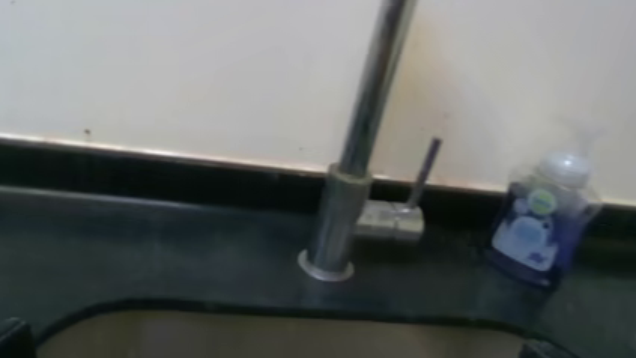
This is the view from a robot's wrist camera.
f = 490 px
- From where this photo was taken, how far away is the surface at x=81, y=313? Tell me briefly.
- Close to 13.1 inches.
- From where this photo was taken, how far away is the surface at x=53, y=312? Tell me briefly.
- Close to 12.9 inches.
- From where this photo was taken, how far away is the blue soap bottle located at x=542, y=223? Tell me briefly.
- Close to 18.9 inches.
- From where this photo was taken, how far away is the tap located at x=373, y=89? Tell me briefly.
- Close to 15.0 inches.
- From where this photo was taken, how far away is the surface at x=98, y=100? Tell me briefly.
- Close to 18.1 inches.
- From where this photo was taken, how far away is the surface at x=242, y=139? Tell me briefly.
- Close to 19.7 inches.
- what depth is the surface at x=92, y=253 at
Tell me briefly.
- Close to 15.4 inches.
- The surface at x=310, y=41 and the surface at x=242, y=357: which of them is farther from the lens? Tell me briefly.
- My answer is the surface at x=310, y=41.
